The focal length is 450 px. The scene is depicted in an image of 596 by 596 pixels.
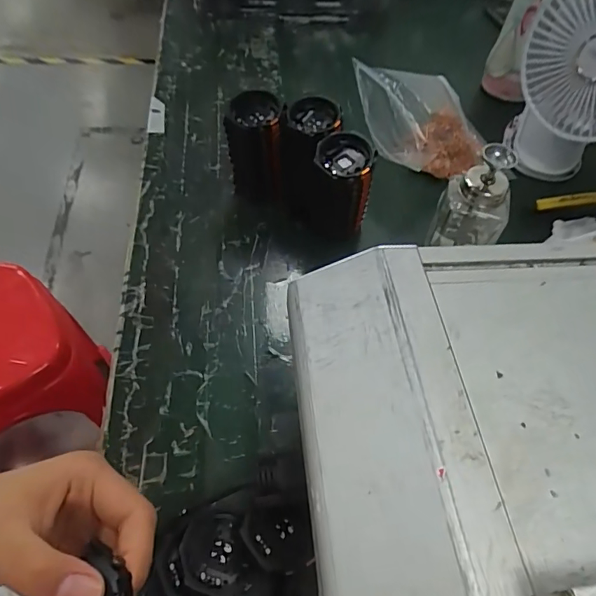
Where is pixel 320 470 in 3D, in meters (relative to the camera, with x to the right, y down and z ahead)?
(0.010, 0.078, 0.193)

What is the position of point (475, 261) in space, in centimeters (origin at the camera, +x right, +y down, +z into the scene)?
(9.8, -1.9, 24.7)

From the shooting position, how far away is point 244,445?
1.041ft

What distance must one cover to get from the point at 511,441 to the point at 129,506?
0.574 feet

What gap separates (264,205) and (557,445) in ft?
1.158

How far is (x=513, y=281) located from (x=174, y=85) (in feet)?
1.831

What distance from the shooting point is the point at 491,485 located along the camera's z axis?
0.549 ft

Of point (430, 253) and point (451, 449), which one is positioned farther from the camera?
point (430, 253)

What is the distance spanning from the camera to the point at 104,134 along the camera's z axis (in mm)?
1997

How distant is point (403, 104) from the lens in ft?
1.516

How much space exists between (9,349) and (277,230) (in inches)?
21.29

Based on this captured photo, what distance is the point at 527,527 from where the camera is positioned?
15.8 centimetres

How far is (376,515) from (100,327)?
1.521 meters

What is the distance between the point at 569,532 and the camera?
158 mm

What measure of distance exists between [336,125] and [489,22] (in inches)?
27.73

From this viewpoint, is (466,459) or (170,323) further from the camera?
(170,323)

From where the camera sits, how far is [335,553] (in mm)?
172

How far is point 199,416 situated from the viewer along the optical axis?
1.085 feet

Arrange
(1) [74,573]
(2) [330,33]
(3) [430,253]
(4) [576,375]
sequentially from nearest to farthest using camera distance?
1. (1) [74,573]
2. (4) [576,375]
3. (3) [430,253]
4. (2) [330,33]

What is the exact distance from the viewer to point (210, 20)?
0.757m

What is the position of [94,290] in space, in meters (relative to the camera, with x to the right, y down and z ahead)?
(-0.667, -0.015, 1.511)

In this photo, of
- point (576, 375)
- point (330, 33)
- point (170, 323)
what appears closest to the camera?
point (576, 375)

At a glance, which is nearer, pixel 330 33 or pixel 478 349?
pixel 478 349
